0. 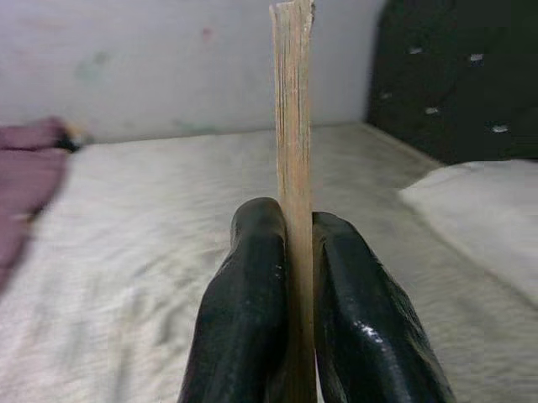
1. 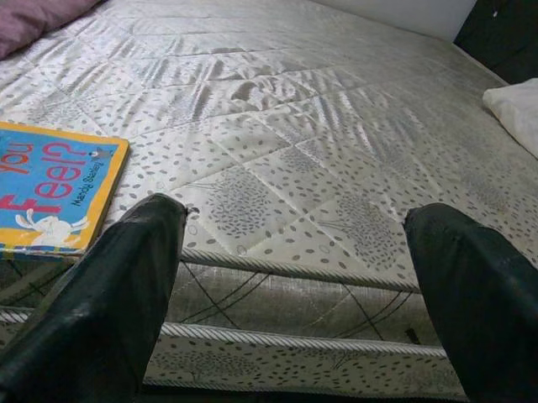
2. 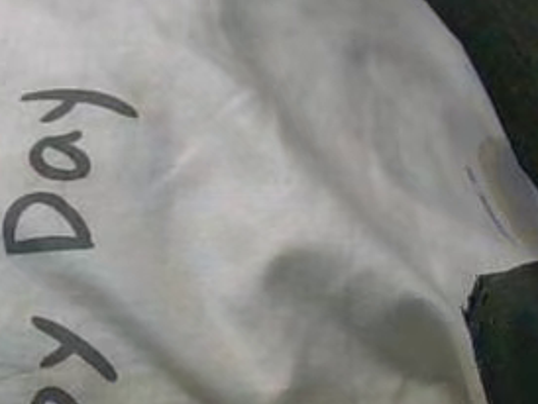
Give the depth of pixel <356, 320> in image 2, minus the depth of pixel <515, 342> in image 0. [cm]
-35.8
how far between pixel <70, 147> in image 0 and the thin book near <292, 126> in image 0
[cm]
136.1
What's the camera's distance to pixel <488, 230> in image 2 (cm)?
24.2
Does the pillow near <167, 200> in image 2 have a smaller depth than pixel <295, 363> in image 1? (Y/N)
Y.
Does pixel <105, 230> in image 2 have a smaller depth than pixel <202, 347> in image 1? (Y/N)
Y.
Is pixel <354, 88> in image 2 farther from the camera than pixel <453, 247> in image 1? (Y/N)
Y.
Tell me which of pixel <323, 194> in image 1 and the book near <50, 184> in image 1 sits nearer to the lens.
book near <50, 184> in image 1
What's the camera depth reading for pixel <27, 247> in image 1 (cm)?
25.5
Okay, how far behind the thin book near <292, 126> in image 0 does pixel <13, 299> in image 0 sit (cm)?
53.7
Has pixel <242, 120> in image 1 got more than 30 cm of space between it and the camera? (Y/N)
Y.
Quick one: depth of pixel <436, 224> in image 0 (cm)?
81.3
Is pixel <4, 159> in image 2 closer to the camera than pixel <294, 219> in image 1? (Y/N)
Y.
